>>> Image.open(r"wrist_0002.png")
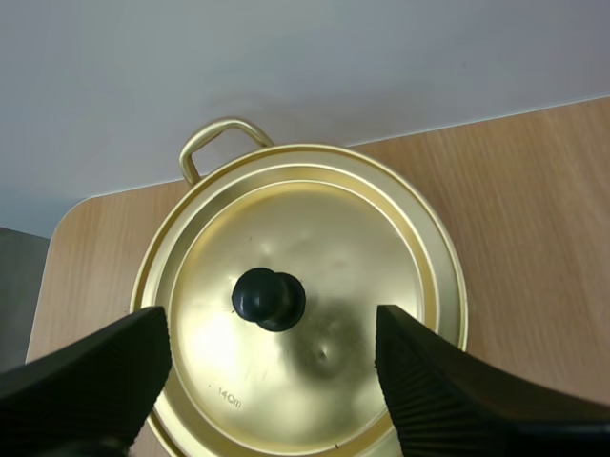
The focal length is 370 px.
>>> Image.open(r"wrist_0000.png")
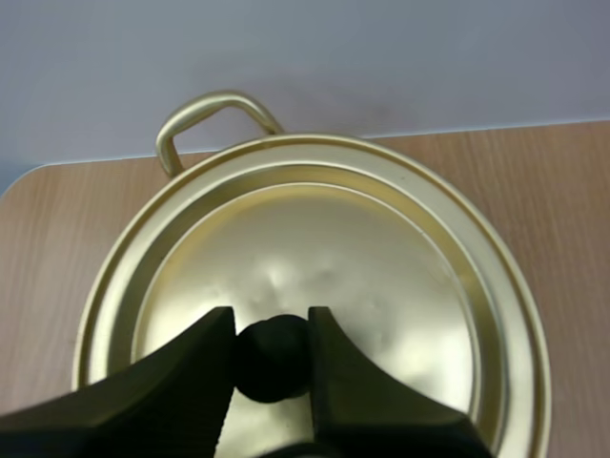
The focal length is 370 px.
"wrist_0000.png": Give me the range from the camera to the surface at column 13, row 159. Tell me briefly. Depth: 0.282 metres.
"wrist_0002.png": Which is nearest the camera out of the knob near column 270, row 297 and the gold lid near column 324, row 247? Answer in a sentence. The knob is in front.
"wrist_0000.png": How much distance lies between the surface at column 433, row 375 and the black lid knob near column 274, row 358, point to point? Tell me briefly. ~0.057 metres
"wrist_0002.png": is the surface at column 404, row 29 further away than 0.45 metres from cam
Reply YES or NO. NO
